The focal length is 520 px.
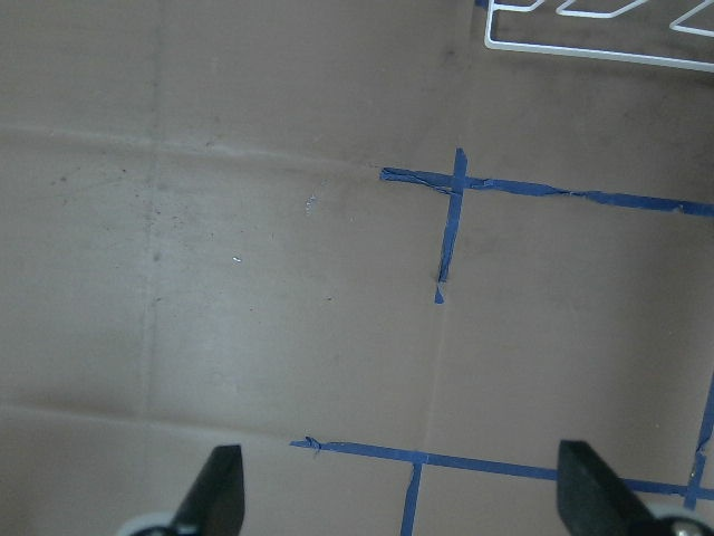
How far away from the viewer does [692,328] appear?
429 millimetres

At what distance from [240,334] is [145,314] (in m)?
0.08

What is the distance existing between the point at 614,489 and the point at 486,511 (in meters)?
0.38

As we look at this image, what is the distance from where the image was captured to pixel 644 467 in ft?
1.47

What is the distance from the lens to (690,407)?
1.436 ft

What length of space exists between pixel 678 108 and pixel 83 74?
47.9 cm

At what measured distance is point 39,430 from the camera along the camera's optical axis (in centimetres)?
47.0

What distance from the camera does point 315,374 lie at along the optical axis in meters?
0.45

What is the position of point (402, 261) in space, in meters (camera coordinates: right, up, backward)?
(0.036, 0.005, -0.433)

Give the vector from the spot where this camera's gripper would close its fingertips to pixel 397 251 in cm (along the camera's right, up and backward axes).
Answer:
(2.0, 7.1, -27.2)

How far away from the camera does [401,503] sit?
46.2 cm

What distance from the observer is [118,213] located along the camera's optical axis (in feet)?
1.44

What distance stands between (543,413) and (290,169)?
298 mm

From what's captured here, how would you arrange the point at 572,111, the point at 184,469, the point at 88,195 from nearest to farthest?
the point at 572,111, the point at 88,195, the point at 184,469

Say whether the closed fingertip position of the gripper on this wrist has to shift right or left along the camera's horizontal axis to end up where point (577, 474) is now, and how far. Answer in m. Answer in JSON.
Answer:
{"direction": "right", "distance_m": 0.044}

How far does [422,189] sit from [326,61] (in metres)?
0.13

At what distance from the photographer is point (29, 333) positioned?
457 mm

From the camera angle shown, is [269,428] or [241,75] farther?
[269,428]

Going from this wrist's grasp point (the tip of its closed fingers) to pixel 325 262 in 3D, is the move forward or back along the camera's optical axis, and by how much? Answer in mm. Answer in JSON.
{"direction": "forward", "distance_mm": 276}

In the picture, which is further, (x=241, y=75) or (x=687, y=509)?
(x=687, y=509)

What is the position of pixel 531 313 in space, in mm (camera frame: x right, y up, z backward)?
(144, -38, -434)

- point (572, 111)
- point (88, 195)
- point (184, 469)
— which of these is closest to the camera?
point (572, 111)

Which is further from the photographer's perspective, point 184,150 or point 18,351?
point 18,351

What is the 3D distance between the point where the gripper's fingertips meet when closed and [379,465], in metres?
0.32

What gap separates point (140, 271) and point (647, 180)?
426 millimetres

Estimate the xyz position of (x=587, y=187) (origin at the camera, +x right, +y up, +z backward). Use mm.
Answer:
(184, 65, -418)

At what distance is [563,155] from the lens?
1.363ft
